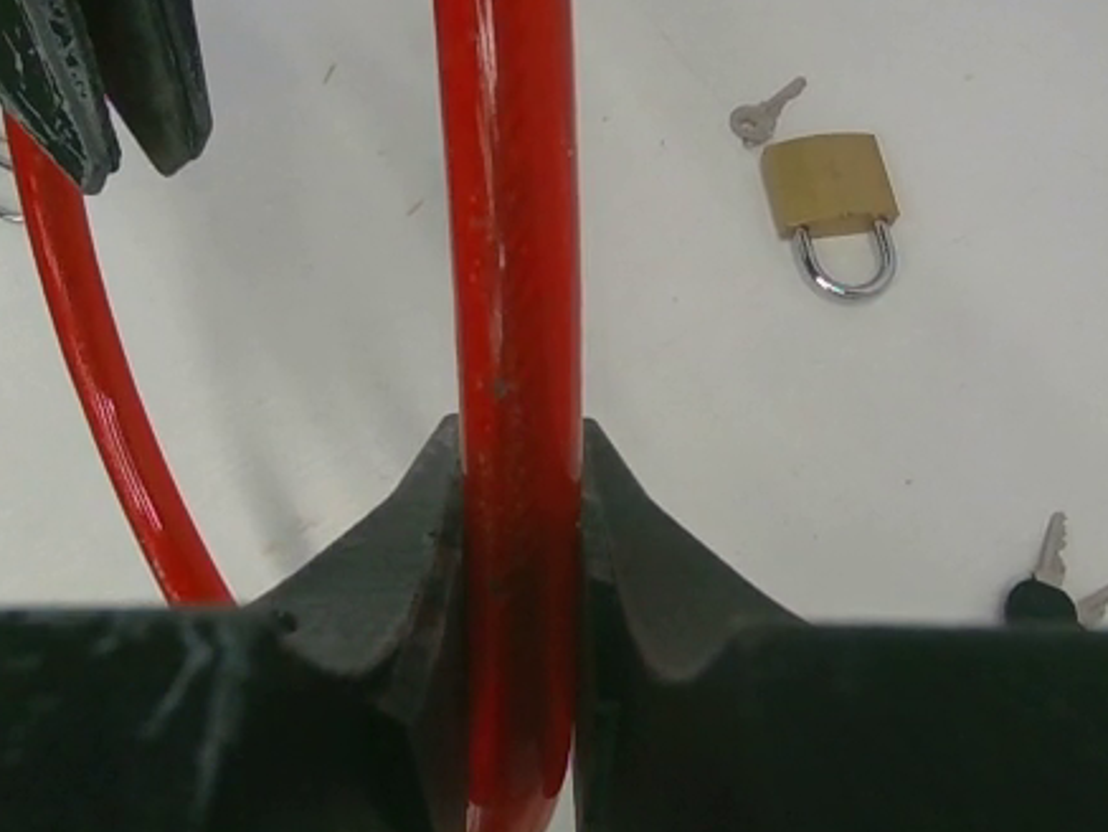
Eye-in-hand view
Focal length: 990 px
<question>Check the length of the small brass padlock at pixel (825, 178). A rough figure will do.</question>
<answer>0.07 metres</answer>
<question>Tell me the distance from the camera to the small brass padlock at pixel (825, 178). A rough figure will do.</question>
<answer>0.40 metres</answer>
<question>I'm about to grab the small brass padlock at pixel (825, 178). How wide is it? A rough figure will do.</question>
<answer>0.05 metres</answer>
